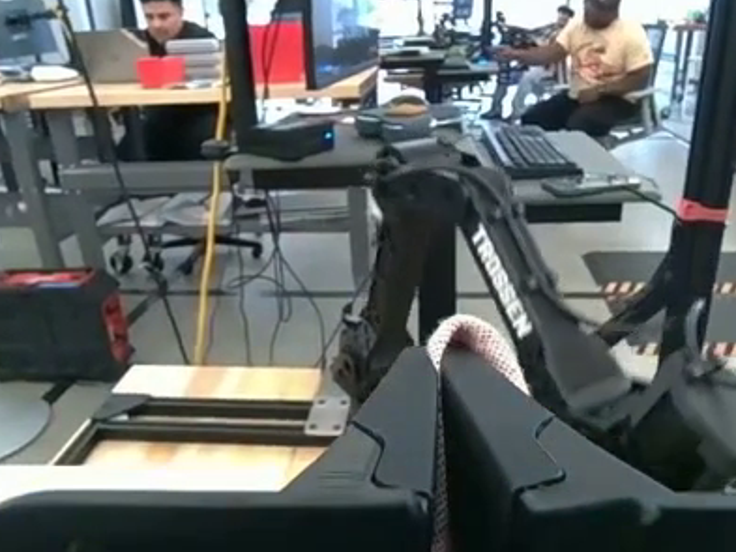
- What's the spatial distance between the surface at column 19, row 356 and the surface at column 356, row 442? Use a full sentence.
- The surface at column 356, row 442 lies at a distance from the surface at column 19, row 356 of about 120.8 in.
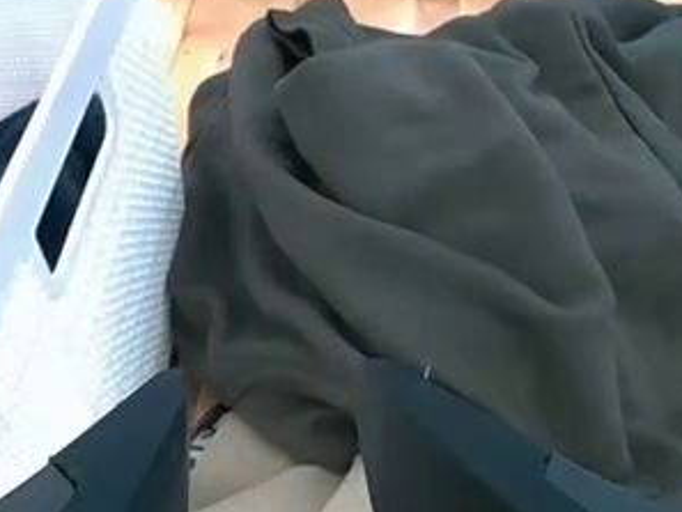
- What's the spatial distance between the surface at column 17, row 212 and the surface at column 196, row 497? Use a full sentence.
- The surface at column 196, row 497 lies at a distance from the surface at column 17, row 212 of about 6.8 in.
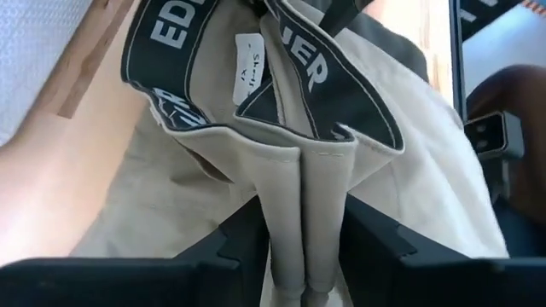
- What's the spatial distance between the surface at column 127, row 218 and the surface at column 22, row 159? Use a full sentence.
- The surface at column 22, row 159 lies at a distance from the surface at column 127, row 218 of about 3.1 in.
